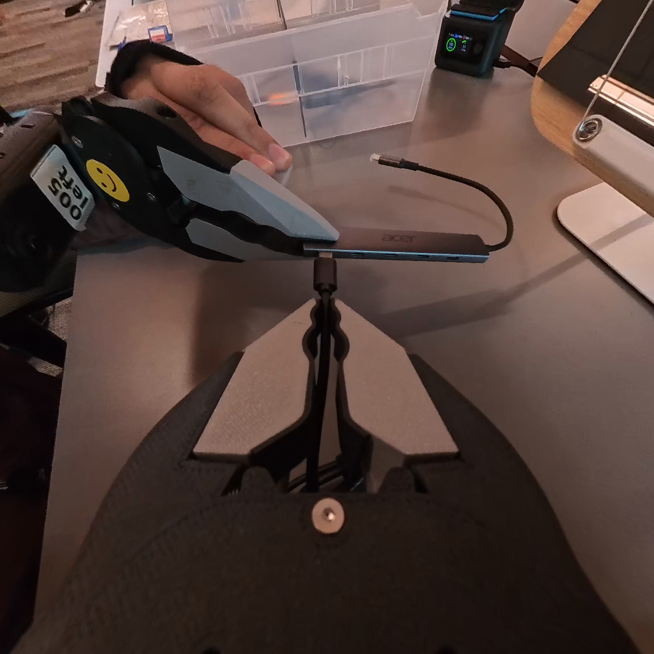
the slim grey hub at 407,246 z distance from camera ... 168 mm
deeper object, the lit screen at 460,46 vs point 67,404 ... The lit screen at 460,46
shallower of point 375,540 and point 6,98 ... Point 375,540
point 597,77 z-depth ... 165 mm
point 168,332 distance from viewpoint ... 236 mm
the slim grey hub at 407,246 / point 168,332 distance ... 205 mm
